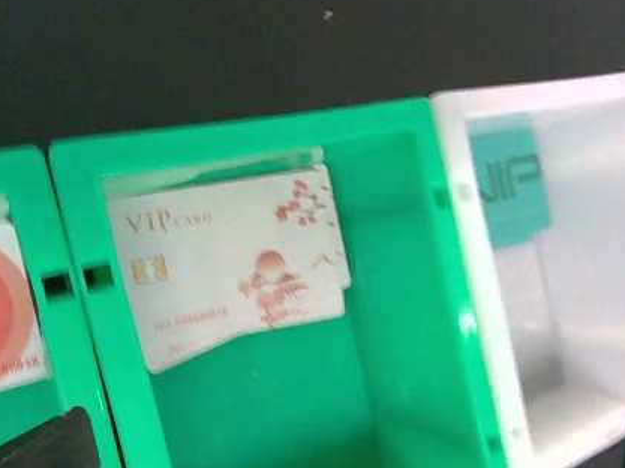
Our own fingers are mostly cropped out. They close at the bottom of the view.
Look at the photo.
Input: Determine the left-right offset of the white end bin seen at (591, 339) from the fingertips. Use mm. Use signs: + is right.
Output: +118
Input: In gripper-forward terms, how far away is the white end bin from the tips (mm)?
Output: 185
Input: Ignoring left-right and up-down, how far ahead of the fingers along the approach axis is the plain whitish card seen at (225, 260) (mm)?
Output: 131
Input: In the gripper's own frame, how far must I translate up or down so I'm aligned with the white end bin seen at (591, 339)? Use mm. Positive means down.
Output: +105
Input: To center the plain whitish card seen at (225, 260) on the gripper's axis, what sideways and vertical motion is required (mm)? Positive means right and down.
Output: [-54, +33]
